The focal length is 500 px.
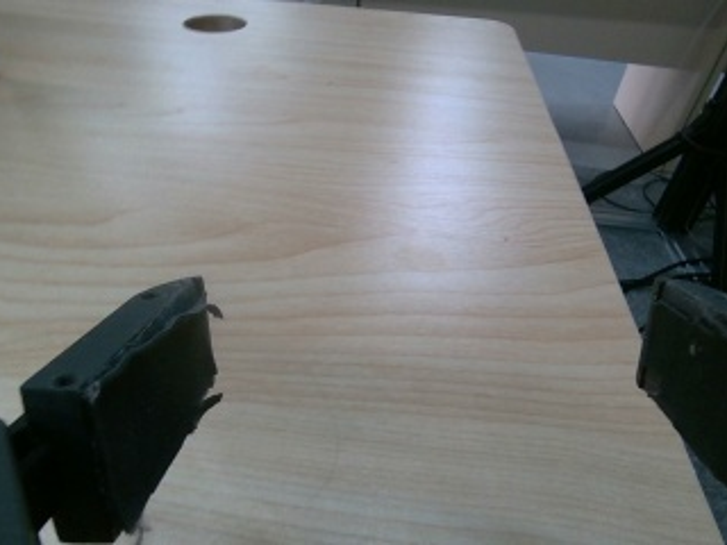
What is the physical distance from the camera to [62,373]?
6.3 cm

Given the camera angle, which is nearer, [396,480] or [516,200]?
[396,480]

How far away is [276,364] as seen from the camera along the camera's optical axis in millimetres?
152

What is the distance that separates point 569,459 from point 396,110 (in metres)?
0.223

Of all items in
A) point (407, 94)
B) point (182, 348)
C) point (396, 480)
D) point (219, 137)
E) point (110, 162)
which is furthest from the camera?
point (407, 94)

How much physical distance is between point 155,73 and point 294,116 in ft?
0.358

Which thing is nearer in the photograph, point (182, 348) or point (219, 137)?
point (182, 348)

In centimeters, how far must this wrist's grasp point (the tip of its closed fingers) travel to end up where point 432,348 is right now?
5.1

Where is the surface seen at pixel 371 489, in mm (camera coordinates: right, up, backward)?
(2, -55, -124)

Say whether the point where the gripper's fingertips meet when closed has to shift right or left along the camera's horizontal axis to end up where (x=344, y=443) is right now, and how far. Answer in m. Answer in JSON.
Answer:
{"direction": "left", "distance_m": 0.019}

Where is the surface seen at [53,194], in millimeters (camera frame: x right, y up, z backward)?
(-133, 34, -216)

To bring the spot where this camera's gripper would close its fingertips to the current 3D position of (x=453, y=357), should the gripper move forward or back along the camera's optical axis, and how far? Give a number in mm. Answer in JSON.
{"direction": "forward", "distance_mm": 44}

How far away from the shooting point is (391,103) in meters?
0.302

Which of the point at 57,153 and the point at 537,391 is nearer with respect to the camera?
the point at 537,391

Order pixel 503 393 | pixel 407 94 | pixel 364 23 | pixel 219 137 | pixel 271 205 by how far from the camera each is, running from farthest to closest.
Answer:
pixel 364 23 → pixel 407 94 → pixel 219 137 → pixel 271 205 → pixel 503 393

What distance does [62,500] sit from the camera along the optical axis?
64 mm

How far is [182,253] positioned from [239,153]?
79 mm

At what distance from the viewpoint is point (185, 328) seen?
3.24 inches

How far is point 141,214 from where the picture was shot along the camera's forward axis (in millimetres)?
207

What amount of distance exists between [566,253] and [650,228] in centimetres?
133.8

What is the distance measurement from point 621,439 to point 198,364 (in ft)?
0.384

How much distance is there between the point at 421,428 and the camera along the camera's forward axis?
0.137 metres

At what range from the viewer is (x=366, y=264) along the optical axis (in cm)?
18.9

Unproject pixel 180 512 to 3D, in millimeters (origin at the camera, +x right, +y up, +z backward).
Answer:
(-43, -57, -119)

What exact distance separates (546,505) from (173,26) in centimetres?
42.3

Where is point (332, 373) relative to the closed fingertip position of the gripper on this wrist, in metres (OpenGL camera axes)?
(-0.023, -0.024, -0.039)

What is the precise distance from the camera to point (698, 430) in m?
0.074
